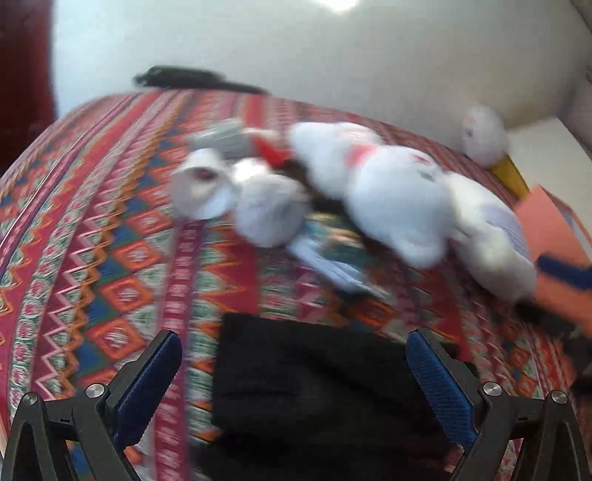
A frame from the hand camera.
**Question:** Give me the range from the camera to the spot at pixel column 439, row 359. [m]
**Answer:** 0.067 m

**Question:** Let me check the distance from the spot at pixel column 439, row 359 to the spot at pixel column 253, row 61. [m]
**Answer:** 0.719 m

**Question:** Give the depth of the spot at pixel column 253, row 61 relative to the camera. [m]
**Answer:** 0.483 m

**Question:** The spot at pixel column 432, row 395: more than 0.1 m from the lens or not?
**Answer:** nope

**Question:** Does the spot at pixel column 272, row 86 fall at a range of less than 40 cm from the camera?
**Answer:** nope

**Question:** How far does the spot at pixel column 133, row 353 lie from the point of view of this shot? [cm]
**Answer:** 13.9 cm

